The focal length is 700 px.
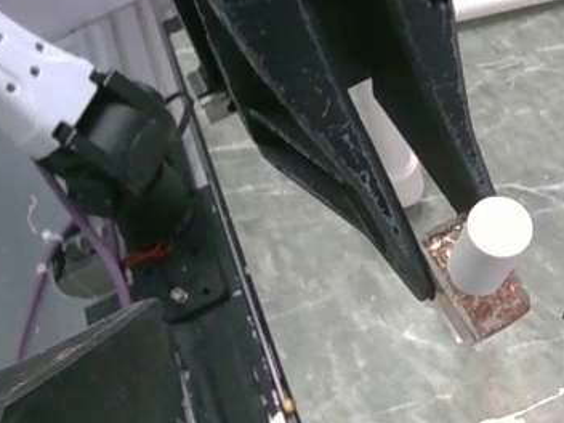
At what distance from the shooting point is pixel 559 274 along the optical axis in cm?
47.9

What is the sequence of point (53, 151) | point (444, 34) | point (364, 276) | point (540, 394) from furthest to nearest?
point (364, 276) > point (53, 151) > point (540, 394) > point (444, 34)

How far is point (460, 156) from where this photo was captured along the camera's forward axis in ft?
0.62

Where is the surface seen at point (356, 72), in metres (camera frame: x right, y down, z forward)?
(0.023, -0.042, 0.213)

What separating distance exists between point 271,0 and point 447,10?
0.156 feet

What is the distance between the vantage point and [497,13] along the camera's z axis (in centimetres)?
63.0

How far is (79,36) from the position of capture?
0.80 m

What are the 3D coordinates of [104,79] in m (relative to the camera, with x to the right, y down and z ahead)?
(-0.117, -0.089, 0.495)

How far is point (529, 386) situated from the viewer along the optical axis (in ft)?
1.46

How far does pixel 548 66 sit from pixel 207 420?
1.320ft

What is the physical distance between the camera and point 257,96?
0.21 m

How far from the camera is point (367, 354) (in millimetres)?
496

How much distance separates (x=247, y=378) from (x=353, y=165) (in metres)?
0.36

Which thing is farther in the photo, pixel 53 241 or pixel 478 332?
pixel 53 241

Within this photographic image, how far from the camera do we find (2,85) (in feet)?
1.51

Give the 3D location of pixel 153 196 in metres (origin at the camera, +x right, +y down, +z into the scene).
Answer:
(-0.096, -0.011, 0.552)

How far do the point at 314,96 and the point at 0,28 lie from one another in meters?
0.35

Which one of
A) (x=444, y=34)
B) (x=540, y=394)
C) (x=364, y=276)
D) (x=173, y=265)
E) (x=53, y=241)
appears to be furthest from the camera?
(x=53, y=241)

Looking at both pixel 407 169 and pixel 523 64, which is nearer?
pixel 407 169

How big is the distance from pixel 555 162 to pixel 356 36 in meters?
0.38

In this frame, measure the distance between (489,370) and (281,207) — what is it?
223 millimetres

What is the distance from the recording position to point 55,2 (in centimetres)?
77.3

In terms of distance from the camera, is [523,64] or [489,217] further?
[523,64]
